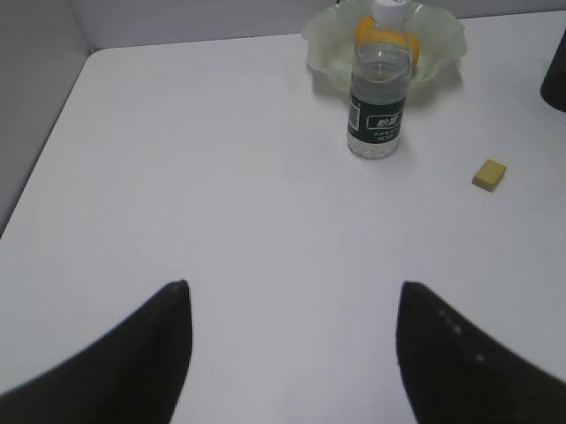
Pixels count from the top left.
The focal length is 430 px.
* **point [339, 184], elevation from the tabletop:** 0.0 cm
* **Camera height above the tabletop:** 34.6 cm
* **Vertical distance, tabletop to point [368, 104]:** 7.4 cm
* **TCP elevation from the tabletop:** 23.5 cm
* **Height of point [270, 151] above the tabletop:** 0.0 cm
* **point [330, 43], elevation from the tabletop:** 2.7 cm
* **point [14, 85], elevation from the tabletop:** 8.1 cm
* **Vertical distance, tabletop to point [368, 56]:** 11.9 cm
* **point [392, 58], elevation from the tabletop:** 11.9 cm
